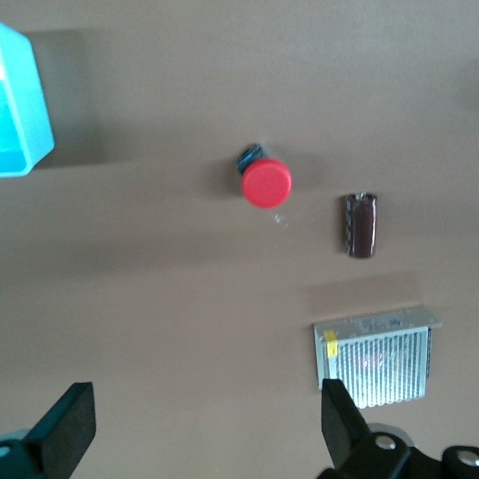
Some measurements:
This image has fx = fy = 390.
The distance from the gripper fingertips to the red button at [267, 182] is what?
17.2 cm
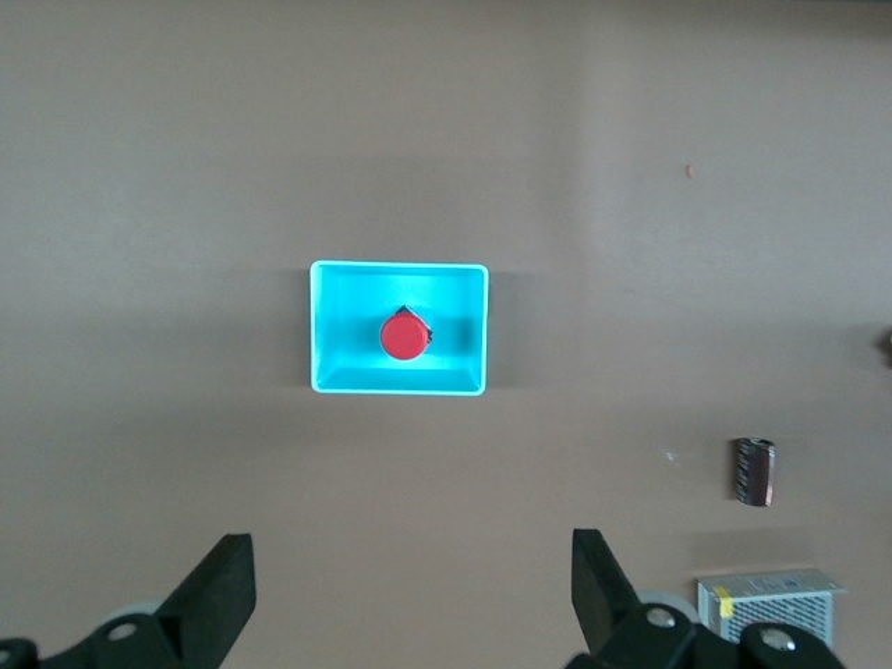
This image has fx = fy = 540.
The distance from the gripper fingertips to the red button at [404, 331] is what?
27.9 cm
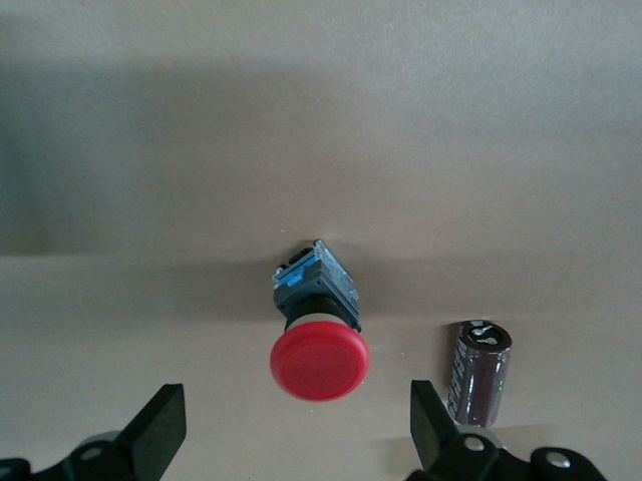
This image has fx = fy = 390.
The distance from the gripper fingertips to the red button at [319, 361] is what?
2.7 cm
